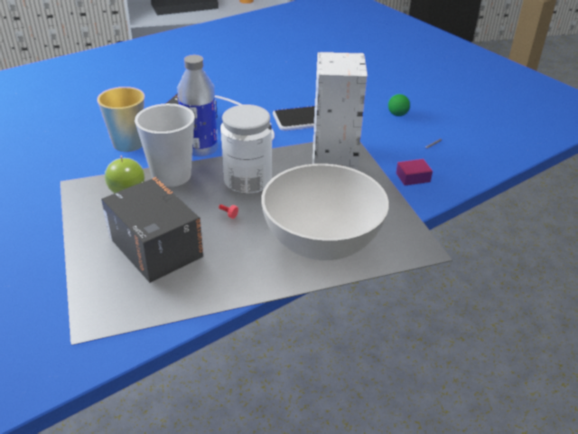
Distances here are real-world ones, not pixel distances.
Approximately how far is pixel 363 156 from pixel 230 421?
938 mm

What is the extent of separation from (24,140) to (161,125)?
0.919 ft

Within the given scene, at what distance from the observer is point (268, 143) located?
952mm

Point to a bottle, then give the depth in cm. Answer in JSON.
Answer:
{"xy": [200, 105], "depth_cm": 101.8}

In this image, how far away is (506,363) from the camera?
186.2 cm

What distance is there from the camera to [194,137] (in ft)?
3.460

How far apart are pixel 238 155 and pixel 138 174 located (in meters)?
0.158

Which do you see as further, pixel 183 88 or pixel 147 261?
pixel 183 88

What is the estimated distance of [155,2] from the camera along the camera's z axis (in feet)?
7.009

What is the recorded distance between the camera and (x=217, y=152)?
1.090 meters

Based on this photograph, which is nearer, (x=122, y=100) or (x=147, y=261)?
(x=147, y=261)

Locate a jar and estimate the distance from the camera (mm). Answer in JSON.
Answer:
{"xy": [247, 148], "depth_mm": 934}

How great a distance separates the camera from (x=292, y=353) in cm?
187.5

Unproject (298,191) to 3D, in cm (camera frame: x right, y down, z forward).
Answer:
(1.4, -3.8, 93.4)

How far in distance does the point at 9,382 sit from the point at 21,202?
0.349 m

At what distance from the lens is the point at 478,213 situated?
7.967 ft

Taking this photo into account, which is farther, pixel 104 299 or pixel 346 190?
pixel 346 190

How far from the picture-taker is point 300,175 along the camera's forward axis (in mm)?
928

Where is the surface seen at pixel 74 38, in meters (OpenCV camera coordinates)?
(-1.101, -0.916, 3.217)
